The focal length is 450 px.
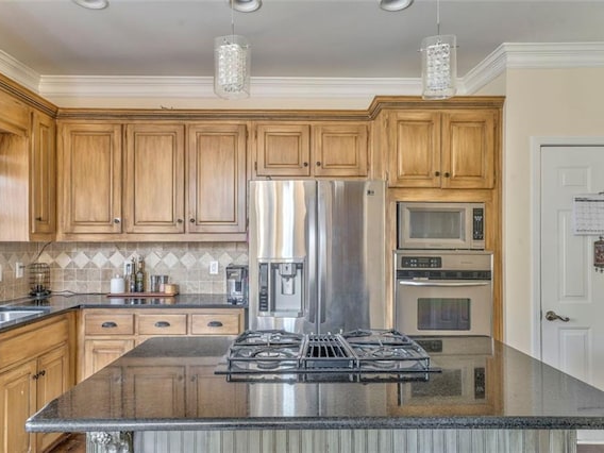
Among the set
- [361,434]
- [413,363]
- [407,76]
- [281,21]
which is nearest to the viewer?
[361,434]

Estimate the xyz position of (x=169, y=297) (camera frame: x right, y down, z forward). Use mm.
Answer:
(-1058, 566, 3614)

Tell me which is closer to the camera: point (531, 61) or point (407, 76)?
point (531, 61)

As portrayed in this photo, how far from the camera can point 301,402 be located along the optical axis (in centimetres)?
118

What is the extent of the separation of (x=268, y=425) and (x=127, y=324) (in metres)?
2.40

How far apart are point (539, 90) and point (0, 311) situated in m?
4.00

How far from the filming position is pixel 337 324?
10.1 feet

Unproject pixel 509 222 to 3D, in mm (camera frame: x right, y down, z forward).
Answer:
(1447, -26, 3073)

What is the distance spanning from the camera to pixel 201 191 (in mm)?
3526

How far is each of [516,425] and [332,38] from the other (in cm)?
260

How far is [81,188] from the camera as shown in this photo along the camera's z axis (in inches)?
138

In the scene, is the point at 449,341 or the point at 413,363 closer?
the point at 413,363

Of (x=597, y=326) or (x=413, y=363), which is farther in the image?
(x=597, y=326)

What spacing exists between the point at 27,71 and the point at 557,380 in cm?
409

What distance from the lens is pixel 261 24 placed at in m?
2.81

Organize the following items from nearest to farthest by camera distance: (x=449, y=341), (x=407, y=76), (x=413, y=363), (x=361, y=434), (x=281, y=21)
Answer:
(x=361, y=434), (x=413, y=363), (x=449, y=341), (x=281, y=21), (x=407, y=76)

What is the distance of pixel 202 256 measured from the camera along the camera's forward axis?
386 cm

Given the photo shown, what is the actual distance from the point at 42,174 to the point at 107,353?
4.53ft

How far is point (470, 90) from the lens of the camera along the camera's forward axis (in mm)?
3684

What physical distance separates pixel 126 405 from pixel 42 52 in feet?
9.99

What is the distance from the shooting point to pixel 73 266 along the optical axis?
3.83 meters

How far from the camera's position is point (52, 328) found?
9.59ft

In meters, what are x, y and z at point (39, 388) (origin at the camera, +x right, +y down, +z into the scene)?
(-1.60, 0.99, 2.79)
